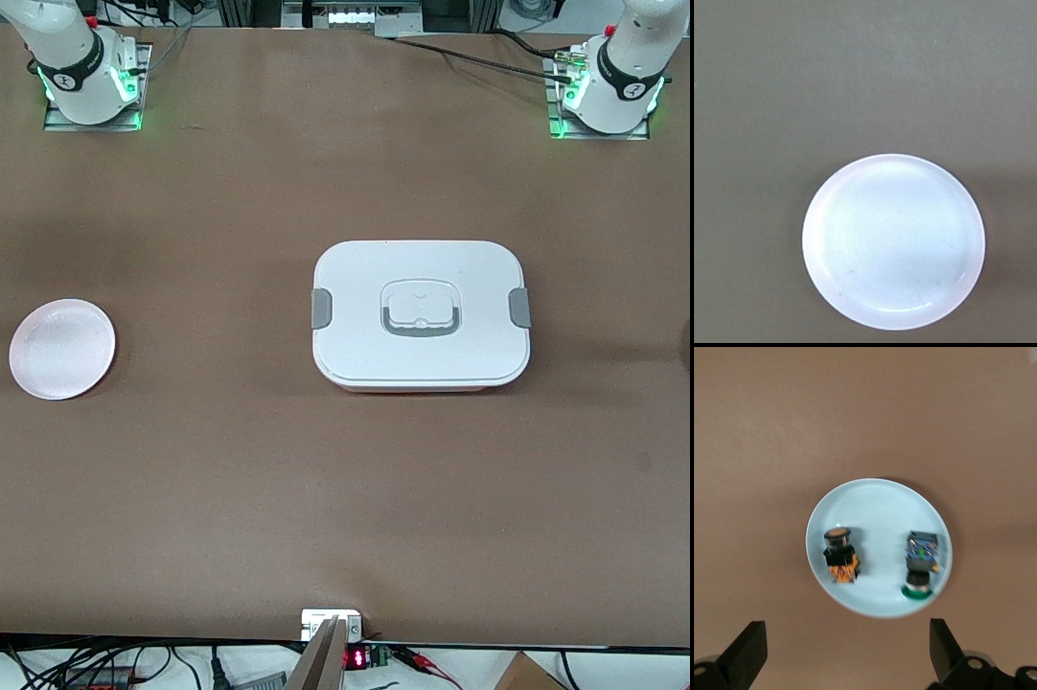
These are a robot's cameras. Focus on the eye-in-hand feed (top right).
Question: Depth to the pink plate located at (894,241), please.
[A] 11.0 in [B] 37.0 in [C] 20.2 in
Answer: C

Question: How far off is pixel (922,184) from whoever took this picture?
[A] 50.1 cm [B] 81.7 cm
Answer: A

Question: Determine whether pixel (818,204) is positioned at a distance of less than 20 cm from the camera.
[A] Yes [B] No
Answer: B

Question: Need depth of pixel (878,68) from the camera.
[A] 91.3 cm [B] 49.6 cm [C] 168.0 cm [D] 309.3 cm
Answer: B

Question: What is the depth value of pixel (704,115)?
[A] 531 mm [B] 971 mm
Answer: A

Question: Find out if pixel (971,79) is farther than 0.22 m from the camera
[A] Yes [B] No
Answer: A

